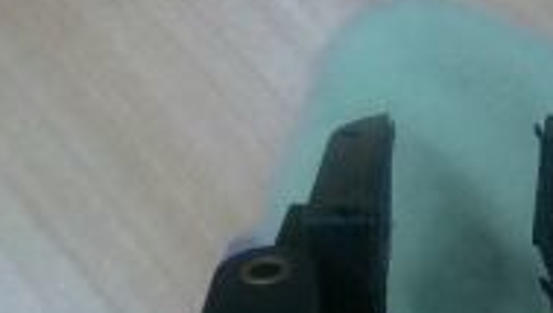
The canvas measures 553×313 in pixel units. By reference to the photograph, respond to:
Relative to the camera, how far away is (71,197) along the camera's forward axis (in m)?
0.159

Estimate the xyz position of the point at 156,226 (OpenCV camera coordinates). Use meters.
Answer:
(-0.026, 0.016, 0.153)

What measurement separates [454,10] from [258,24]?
5.2 cm

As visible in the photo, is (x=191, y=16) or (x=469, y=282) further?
(x=191, y=16)

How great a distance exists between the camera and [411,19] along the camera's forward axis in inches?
6.40

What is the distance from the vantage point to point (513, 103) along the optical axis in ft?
0.477

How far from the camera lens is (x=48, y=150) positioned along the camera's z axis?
0.166 metres

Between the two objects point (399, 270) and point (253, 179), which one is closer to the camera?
point (399, 270)

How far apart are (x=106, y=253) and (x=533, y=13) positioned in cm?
12.1

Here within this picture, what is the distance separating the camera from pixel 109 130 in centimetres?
16.5

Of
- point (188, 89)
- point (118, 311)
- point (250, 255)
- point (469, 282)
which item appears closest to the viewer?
point (250, 255)

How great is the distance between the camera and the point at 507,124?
0.467ft

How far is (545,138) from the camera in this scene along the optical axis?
9.6 cm

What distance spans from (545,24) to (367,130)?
0.086 meters

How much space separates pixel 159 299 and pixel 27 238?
35 millimetres

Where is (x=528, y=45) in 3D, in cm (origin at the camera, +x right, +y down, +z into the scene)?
(6.4, -2.9, 15.4)

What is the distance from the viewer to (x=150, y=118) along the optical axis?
0.541ft

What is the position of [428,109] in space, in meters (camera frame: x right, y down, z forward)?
(0.036, -0.011, 0.148)

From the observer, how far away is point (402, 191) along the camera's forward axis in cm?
13.6

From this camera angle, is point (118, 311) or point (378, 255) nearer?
point (378, 255)

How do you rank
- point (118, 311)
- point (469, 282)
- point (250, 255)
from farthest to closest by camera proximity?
point (118, 311) > point (469, 282) > point (250, 255)

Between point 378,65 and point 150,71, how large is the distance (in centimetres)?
5.8

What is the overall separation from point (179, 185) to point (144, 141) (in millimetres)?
15
